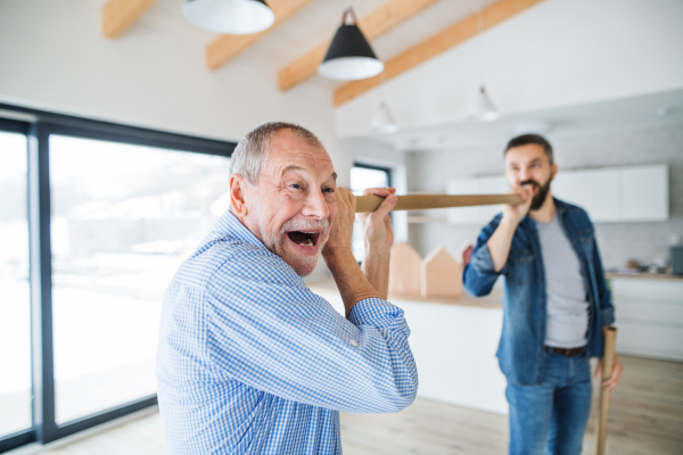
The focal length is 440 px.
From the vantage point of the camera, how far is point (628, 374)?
12.4 ft

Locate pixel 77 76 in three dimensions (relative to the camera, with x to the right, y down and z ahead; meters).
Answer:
(-1.57, -0.90, 2.63)

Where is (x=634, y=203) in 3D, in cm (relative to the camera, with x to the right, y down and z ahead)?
(305, -25, 459)

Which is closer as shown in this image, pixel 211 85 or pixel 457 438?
pixel 457 438

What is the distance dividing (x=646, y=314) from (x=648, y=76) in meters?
2.30

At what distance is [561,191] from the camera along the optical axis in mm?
4934

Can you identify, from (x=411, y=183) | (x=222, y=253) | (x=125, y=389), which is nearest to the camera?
(x=222, y=253)

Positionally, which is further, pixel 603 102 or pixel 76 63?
pixel 603 102

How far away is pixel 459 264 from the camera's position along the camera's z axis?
128 inches

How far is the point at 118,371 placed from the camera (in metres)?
3.20

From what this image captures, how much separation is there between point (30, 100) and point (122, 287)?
1.35 m

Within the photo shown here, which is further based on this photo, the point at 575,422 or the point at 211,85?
the point at 211,85

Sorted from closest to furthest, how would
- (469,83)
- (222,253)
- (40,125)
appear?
(222,253) → (40,125) → (469,83)

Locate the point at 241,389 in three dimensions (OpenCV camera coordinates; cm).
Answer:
(-16, 25, 69)

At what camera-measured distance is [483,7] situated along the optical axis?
379cm

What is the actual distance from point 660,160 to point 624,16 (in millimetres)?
2137

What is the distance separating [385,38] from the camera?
13.2 feet

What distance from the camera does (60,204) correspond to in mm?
2789

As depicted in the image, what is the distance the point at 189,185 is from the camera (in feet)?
11.9

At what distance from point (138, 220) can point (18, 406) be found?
4.46 ft

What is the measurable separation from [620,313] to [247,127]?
4.01 meters

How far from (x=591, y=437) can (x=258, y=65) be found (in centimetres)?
373

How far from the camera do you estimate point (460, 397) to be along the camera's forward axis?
3.20 m
